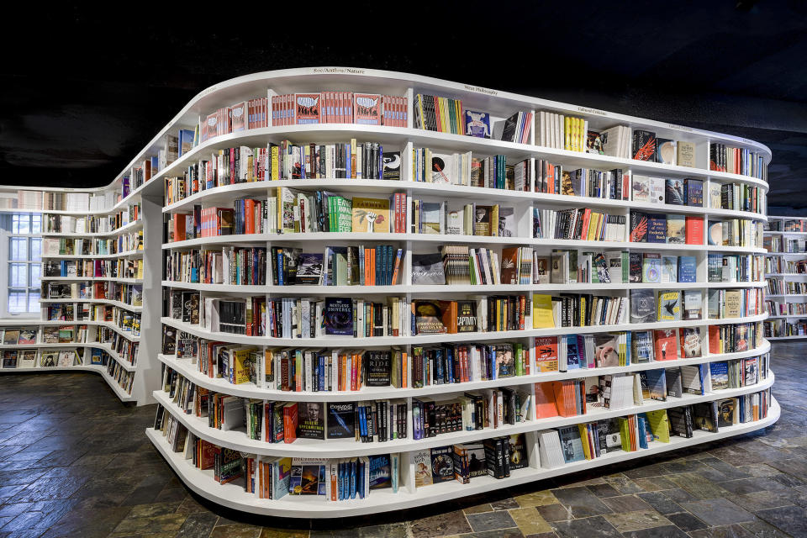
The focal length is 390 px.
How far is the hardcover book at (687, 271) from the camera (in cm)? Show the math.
Opposite edges: (687, 256), (687, 282)
Physical size ≈ 23.5 cm
Size in pixels = 282 - 256 = 26 px
Distance from the camera = focal length × physical size / size in pixels = 390 × 23.5 / 26 = 352.5 cm
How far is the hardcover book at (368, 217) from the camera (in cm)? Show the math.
Opposite edges: (351, 215), (389, 215)
Physical size ≈ 24.8 cm
Size in pixels = 389 - 351 = 38 px
Distance from the camera = focal length × physical size / size in pixels = 390 × 24.8 / 38 = 254.5 cm
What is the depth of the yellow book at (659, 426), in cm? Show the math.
Opposite edges: (655, 410), (662, 442)
Physical size ≈ 27.2 cm
Size in pixels = √((662 - 655)² + (442 - 410)²) = 33 px
Distance from the camera = focal length × physical size / size in pixels = 390 × 27.2 / 33 = 321.5 cm
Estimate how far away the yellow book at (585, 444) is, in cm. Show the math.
Opposite edges: (582, 424), (589, 459)
Physical size ≈ 27.9 cm
Size in pixels = √((589 - 582)² + (459 - 424)²) = 36 px
Distance from the camera = focal length × physical size / size in pixels = 390 × 27.9 / 36 = 302.2 cm
